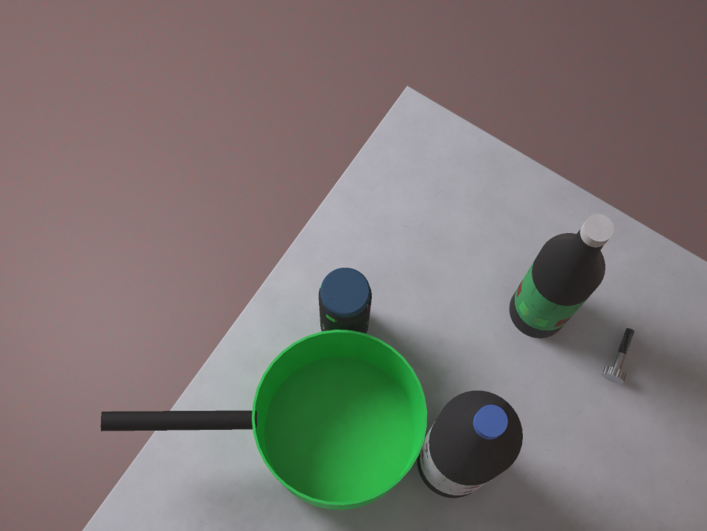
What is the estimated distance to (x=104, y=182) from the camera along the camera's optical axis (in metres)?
2.08

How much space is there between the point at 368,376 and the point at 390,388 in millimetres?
32

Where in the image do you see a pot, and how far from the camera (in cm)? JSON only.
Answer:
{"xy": [322, 419], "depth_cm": 116.4}

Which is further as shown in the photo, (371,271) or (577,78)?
(577,78)

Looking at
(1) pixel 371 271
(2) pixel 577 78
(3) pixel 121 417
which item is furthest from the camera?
(2) pixel 577 78

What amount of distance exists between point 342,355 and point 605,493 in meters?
0.37

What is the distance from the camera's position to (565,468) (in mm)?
1153

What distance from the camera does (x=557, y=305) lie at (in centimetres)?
106.8

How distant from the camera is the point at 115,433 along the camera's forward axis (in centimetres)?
189.7

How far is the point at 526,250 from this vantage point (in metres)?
1.25

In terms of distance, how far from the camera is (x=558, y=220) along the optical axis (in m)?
1.26

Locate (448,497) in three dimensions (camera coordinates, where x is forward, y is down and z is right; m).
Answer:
(1.138, 0.285, 0.116)

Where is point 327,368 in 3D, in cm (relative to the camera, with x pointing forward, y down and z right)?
(118.5, 13.2, -3.3)

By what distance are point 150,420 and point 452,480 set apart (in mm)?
339

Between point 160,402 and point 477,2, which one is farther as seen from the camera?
point 477,2

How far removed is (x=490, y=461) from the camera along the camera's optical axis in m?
0.90

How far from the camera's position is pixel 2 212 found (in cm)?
204.9

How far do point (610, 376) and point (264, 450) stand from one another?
1.459ft
